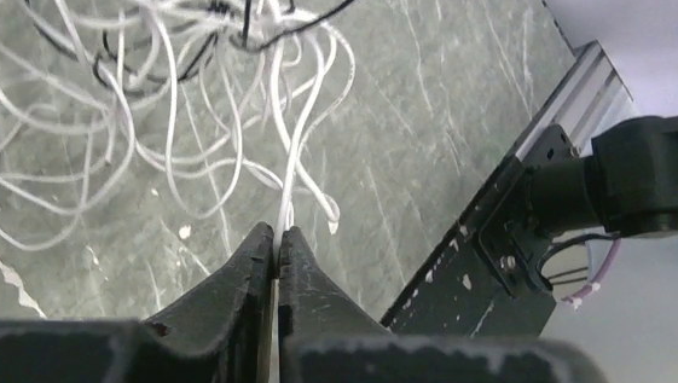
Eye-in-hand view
What's the z-distance of point x=19, y=295 from the camera, in mm? Tell me briefly.
It's roughly 241 mm from the lens.
From the camera, how far is point x=46, y=239, in mm? Tell me briefly.
Around 253 mm.
point x=584, y=326 vs point x=184, y=74, which is further away
Tell me briefly.
It would be point x=584, y=326.
Could you check which is nearer to the camera, point x=563, y=120 or point x=74, y=53? Tell me briefly.
Point x=74, y=53 is closer to the camera.
